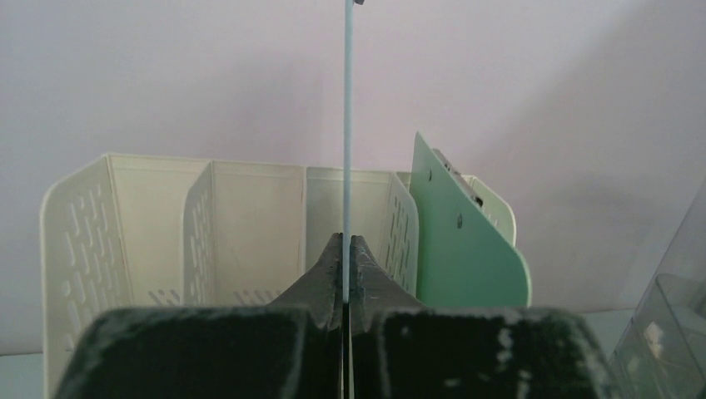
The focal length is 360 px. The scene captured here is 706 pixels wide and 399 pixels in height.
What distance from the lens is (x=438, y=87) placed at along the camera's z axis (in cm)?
40.2

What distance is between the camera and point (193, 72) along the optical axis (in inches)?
13.58

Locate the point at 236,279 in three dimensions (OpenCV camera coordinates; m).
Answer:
(-0.116, 0.078, 0.351)

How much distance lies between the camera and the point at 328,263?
0.108 meters

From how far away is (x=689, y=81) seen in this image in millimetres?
471

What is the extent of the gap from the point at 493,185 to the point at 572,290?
0.900 ft

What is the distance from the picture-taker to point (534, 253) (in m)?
0.541

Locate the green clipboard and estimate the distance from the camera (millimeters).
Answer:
[462, 250], 181 millimeters

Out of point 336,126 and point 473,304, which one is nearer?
point 473,304

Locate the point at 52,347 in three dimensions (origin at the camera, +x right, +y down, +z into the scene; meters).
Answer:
(-0.193, 0.094, 0.226)

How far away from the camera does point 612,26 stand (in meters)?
0.417

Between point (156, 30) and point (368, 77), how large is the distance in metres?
0.205

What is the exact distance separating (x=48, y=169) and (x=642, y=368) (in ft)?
2.138

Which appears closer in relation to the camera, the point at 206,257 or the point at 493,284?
the point at 493,284

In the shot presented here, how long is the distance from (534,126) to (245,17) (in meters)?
0.358

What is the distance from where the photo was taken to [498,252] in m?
0.144

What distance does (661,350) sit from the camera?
35.5 cm

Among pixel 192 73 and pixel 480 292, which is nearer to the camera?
pixel 480 292
